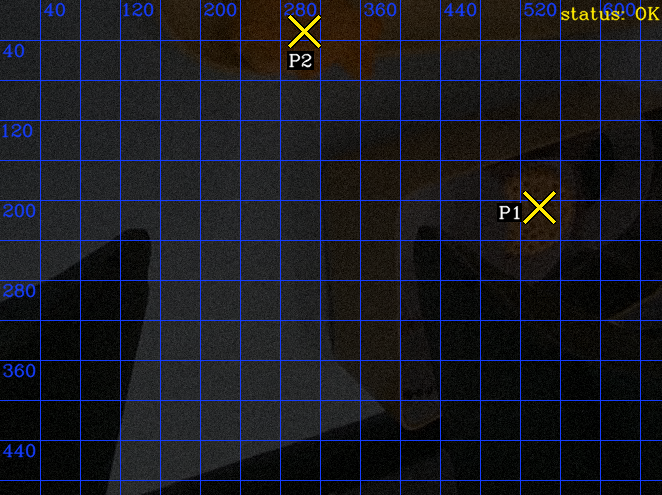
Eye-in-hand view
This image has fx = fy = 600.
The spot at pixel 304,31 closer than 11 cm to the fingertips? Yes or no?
Yes.
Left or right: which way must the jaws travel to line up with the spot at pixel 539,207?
Right.
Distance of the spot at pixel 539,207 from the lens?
29.5 cm.
